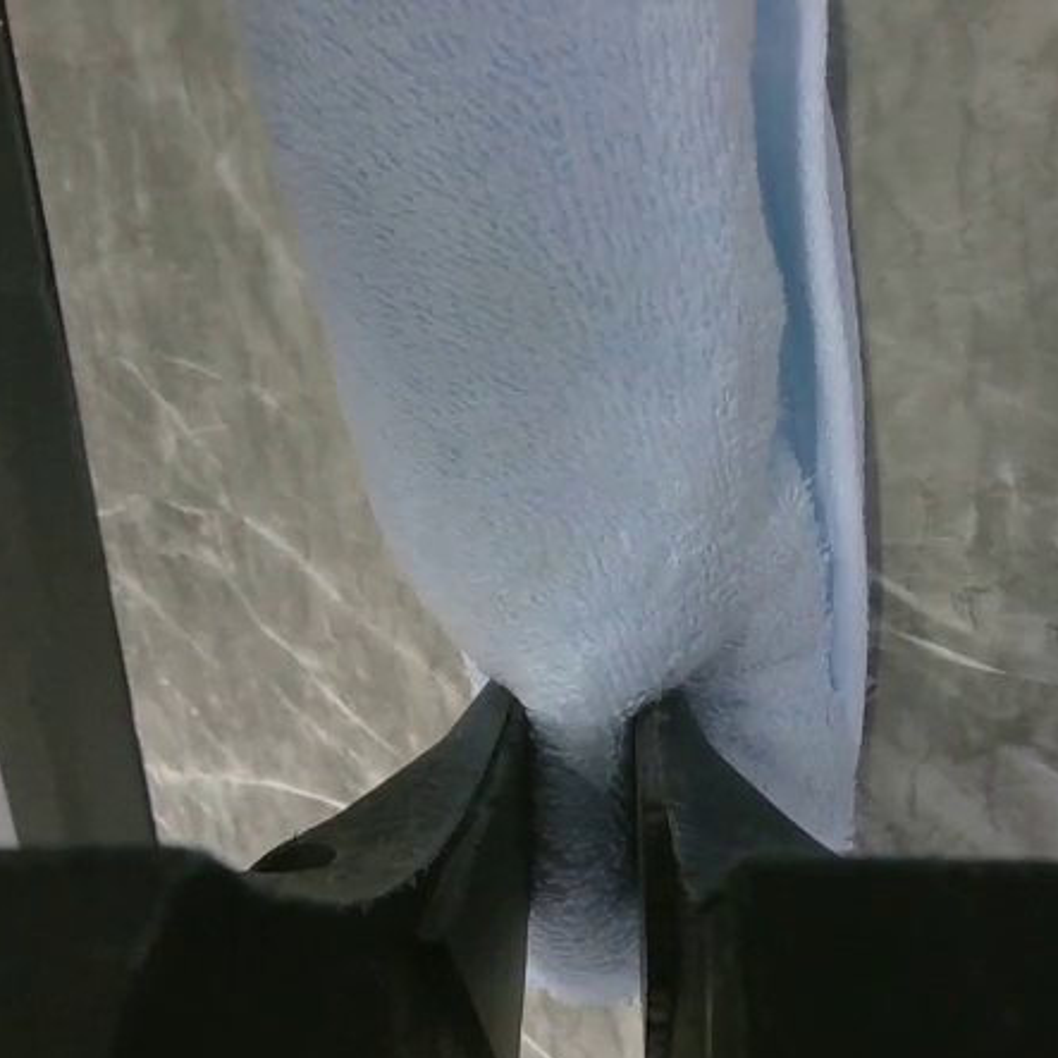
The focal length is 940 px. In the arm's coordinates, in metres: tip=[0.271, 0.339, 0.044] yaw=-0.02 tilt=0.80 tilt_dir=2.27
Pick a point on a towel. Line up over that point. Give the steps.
Towel: pixel (569, 204)
Going straight down, the gripper lands at: (694, 623)
Error right in the image ≈ 0.010 m (as if seen from straight overhead; perspective puts the point's pixel left of the landing spot)
Error up in the image ≈ 0.070 m
Image right, in the arm's axes = (cos(yaw), sin(yaw)) = (cos(-0.02), sin(-0.02)) = (1.000, -0.020)
Image up, in the arm's axes = (-sin(yaw), cos(yaw)) = (0.020, 1.000)
Move = error right × image right + error up × image up = 0.010 × (1.000, -0.020) + 0.070 × (0.020, 1.000) = (0.011, 0.070) m
New position = tip + move = (0.271, 0.339) + (0.011, 0.070) = (0.282, 0.409) m
Length of the move = √(0.011² + 0.070²) = 0.071 m
Lined up already (within 0.02 m)? 0.071 ≥ 0.02, so no
